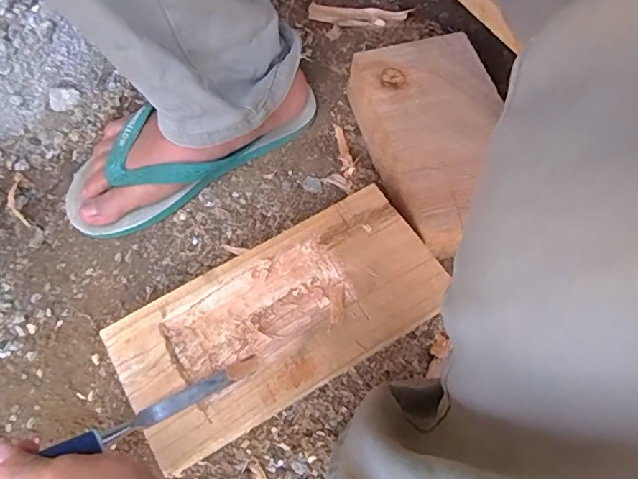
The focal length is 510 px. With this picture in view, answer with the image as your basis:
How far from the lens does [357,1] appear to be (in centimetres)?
58.9

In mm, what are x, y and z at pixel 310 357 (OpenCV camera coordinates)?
(-7, 89, 390)

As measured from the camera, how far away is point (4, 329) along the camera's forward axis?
0.431 meters

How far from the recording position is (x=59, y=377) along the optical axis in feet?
1.414

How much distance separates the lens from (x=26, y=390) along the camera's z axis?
0.423m

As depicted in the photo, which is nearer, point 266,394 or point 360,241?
point 266,394

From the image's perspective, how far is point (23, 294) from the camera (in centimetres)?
44.5

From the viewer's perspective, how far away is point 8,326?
1.420 feet

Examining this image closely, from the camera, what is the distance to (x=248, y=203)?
499 millimetres

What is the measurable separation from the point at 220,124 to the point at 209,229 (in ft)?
0.380

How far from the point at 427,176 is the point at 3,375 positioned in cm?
39.8

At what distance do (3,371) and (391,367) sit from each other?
33.2 cm

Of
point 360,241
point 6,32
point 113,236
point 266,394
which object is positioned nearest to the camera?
point 266,394

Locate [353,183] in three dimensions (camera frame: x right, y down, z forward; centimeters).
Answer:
(3.3, -5.4, 49.8)

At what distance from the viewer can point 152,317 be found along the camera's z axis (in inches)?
15.60

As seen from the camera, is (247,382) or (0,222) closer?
(247,382)

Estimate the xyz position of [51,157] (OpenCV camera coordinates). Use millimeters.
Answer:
(-272, -83, 505)

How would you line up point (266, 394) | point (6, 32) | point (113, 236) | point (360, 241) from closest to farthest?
point (266, 394) < point (360, 241) < point (113, 236) < point (6, 32)

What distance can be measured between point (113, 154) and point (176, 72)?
13.8 centimetres

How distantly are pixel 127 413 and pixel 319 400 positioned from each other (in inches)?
6.36

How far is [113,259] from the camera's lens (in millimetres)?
469

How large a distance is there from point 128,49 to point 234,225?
0.194 m
